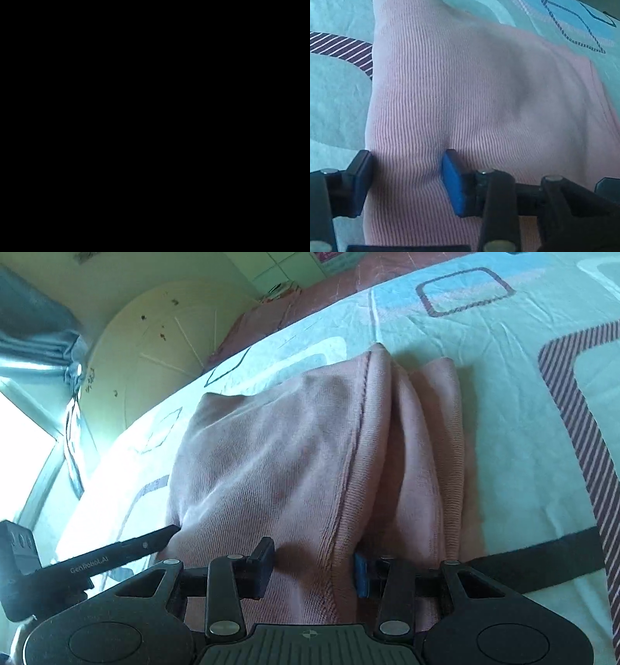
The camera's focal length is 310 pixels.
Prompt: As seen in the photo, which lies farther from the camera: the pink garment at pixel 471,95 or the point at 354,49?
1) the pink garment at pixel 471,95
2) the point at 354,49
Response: 2)

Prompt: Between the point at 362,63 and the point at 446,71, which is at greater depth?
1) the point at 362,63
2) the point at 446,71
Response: 1)

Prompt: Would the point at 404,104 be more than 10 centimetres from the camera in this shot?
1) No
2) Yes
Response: 2)

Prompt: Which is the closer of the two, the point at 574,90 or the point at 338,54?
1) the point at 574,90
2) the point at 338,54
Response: 2)

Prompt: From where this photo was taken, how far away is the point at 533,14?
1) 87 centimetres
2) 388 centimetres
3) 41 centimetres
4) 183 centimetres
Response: 3)

